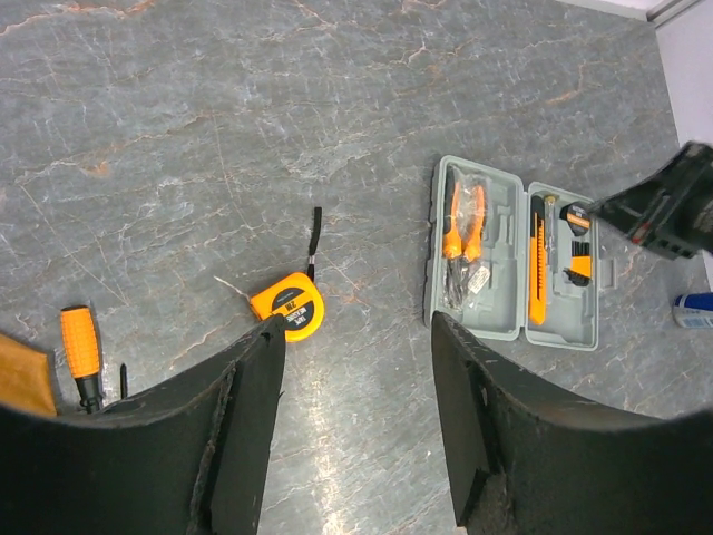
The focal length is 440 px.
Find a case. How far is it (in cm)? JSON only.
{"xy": [498, 314], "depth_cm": 51.1}
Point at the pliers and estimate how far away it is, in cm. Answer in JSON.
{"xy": [461, 253], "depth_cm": 48.8}
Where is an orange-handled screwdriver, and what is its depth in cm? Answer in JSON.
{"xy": [78, 322], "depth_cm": 33.8}
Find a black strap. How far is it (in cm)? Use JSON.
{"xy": [318, 208], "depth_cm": 44.9}
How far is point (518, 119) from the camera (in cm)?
58.3
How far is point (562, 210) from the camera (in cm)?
57.6
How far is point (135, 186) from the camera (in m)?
0.386
